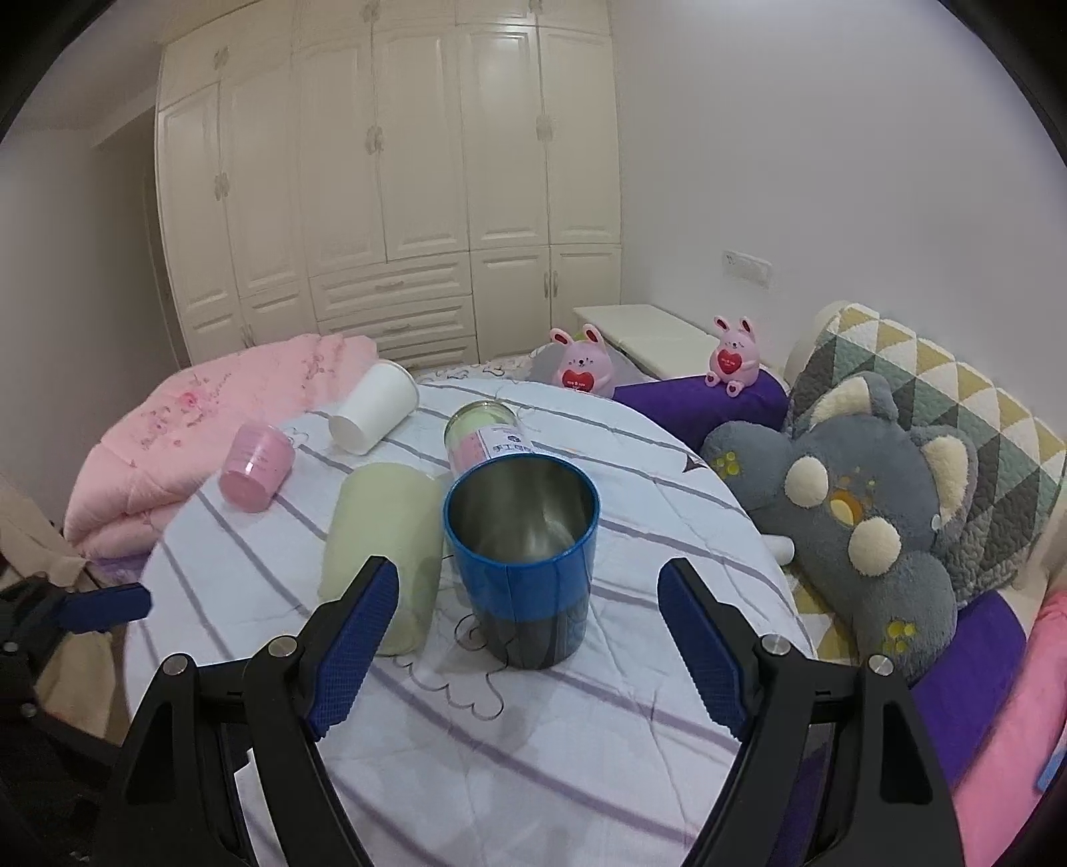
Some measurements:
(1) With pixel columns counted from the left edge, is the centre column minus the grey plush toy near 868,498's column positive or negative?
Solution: negative
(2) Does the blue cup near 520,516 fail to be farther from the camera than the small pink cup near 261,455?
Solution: yes
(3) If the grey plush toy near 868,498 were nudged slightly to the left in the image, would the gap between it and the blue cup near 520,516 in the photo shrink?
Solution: yes
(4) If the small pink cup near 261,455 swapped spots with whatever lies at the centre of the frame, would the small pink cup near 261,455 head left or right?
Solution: right
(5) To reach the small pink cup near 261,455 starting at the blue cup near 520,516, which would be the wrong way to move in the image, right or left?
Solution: right
